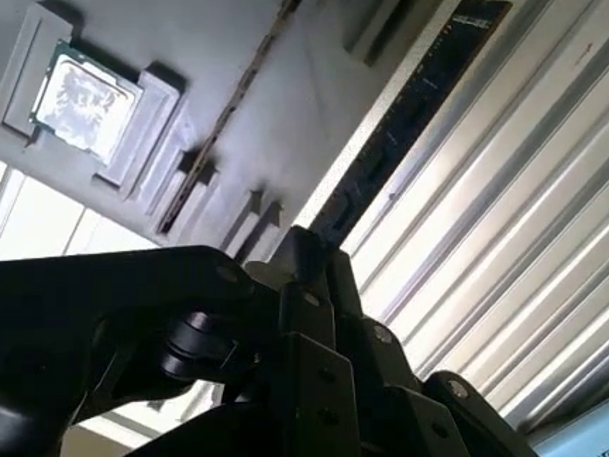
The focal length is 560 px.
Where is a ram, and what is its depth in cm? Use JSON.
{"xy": [408, 116], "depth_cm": 14.5}
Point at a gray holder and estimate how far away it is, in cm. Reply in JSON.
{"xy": [155, 123], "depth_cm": 23.6}
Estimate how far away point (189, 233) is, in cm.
26.6
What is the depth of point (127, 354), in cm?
9.5
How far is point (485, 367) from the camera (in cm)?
31.9
